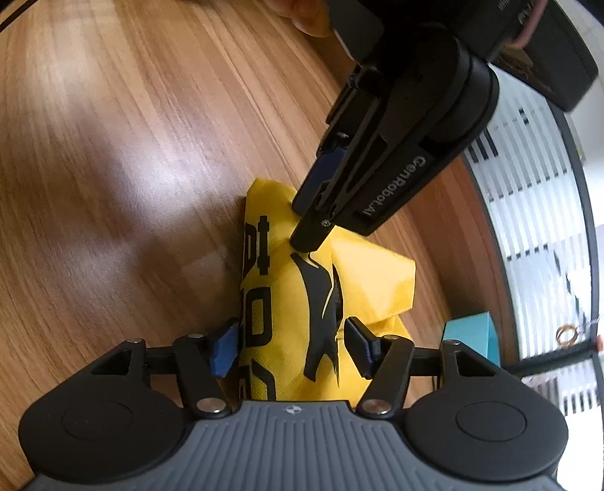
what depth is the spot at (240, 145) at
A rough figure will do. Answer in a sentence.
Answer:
The z-distance from the camera to the spot at (240, 145) is 9 inches.
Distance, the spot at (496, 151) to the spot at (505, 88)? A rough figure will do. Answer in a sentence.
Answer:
A straight line from the spot at (496, 151) to the spot at (505, 88) would be 5 inches long.
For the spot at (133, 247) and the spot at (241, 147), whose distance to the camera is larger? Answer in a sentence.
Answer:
Given the spot at (133, 247) and the spot at (241, 147), the farther one from the lens is the spot at (241, 147).
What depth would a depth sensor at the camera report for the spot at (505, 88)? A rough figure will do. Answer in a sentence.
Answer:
The spot at (505, 88) appears at a camera distance of 12 inches.
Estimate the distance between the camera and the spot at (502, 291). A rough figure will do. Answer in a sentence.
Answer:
Along the camera's viewing axis, the spot at (502, 291) is 18 inches out.
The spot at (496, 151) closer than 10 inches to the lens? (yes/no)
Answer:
No
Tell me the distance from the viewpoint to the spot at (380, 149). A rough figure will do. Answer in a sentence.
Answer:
The camera is separated from the spot at (380, 149) by 4 inches.
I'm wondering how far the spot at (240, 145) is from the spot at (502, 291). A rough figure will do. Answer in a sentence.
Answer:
A string stretched from the spot at (502, 291) to the spot at (240, 145) would measure 21 inches.
